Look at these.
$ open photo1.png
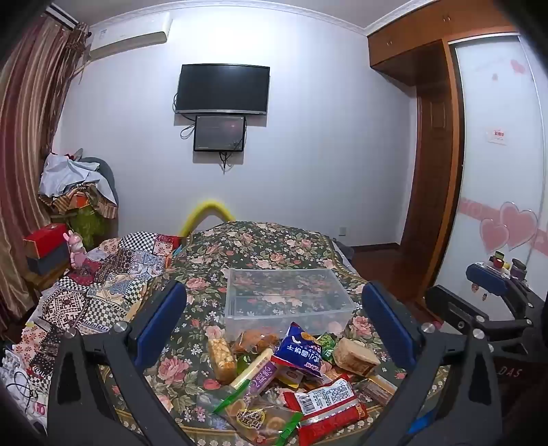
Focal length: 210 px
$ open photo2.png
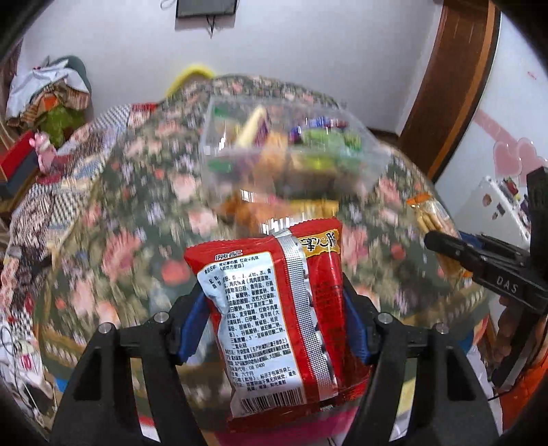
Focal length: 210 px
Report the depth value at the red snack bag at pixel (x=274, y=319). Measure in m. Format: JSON {"estimate_m": 0.09}
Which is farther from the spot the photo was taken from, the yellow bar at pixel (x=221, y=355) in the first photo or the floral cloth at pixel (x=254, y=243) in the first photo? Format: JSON {"estimate": "floral cloth"}
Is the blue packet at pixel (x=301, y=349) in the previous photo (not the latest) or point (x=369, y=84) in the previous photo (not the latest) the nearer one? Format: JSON {"estimate": "blue packet at pixel (x=301, y=349) in the previous photo (not the latest)"}
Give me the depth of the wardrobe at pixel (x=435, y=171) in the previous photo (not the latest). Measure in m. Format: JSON {"estimate_m": 1.64}
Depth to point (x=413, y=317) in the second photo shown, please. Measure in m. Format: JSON {"estimate_m": 0.18}
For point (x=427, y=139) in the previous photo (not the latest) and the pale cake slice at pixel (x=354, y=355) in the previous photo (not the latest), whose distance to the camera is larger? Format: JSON {"estimate": "point (x=427, y=139) in the previous photo (not the latest)"}
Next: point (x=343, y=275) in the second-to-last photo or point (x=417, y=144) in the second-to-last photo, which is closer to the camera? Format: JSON {"estimate": "point (x=343, y=275) in the second-to-last photo"}
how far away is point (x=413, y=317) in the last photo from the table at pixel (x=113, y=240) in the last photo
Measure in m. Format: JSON {"estimate_m": 0.35}
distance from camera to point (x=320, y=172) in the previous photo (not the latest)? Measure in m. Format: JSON {"estimate_m": 1.83}
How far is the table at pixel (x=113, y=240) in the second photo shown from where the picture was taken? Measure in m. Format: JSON {"estimate_m": 0.19}
